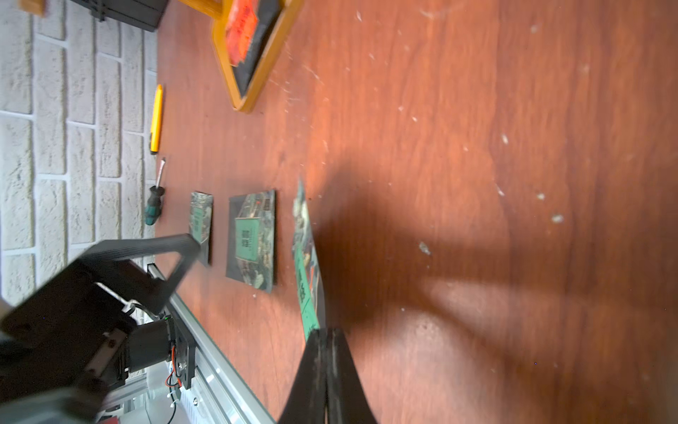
[request] distance from camera to the green tea bag @ (x=306, y=256)?
Options: 396 millimeters | 224 millimeters | 700 millimeters | 127 millimeters
[reply] 127 millimeters
[request] Tell me how much more distant the point at (x=386, y=313) is than the table @ (x=476, y=165).
Options: 28 millimeters | 48 millimeters | 16 millimeters
[reply] 28 millimeters
[request] When you look at this photo, can you tell me which of the two, the point at (x=170, y=108) or the point at (x=375, y=200), is positioned farther away from the camera that took it?
Options: the point at (x=375, y=200) | the point at (x=170, y=108)
[reply] the point at (x=170, y=108)
[request] Work out how far the point at (x=256, y=219) is from the camera's viewpoint.
Options: 326 millimeters | 209 millimeters
[reply] 209 millimeters
